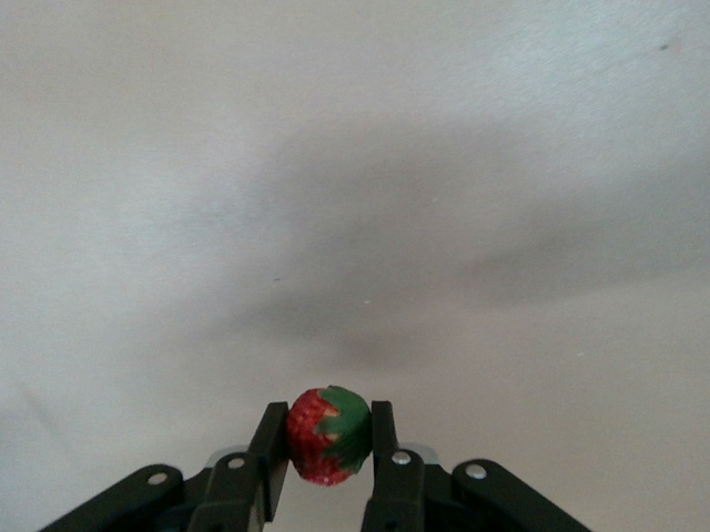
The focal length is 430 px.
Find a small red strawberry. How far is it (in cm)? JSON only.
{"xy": [328, 429], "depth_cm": 13.7}
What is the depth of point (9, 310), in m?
0.33
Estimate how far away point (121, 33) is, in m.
0.24
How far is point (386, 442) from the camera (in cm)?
12.7
